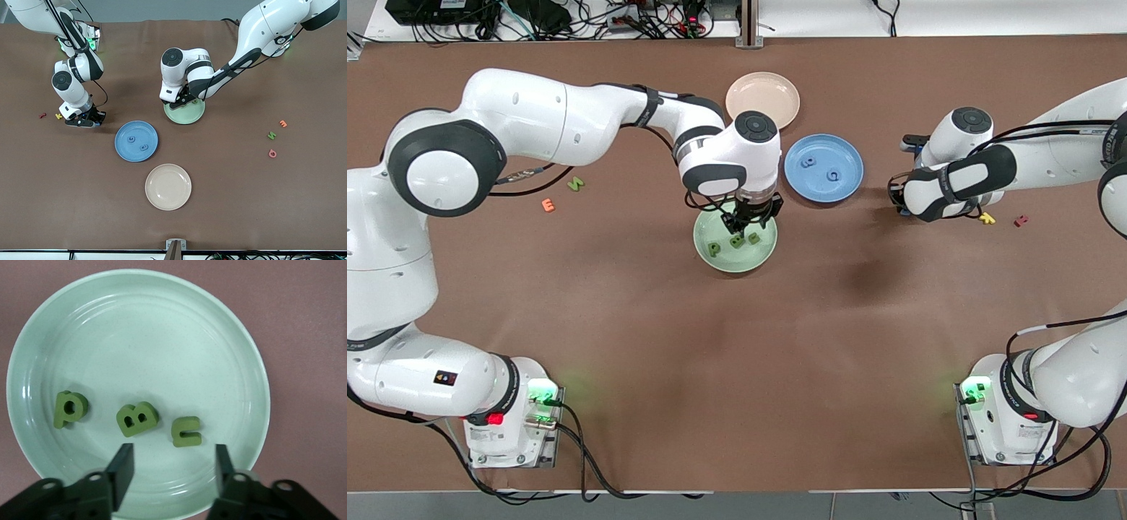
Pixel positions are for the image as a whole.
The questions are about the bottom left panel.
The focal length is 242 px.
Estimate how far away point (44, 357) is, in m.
0.19
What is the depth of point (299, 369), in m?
0.19
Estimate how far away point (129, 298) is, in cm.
18.0
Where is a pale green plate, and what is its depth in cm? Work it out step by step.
Pixel: (174, 315)
Edges: (24, 325), (254, 462)
Apparent span = √((254 - 24)² + (462 - 325)²) = 268 px
Physical span ≈ 19.3 cm
Distance from the camera = focal length × physical span / apparent span = 242 × 19.3 / 268 = 17.4 cm
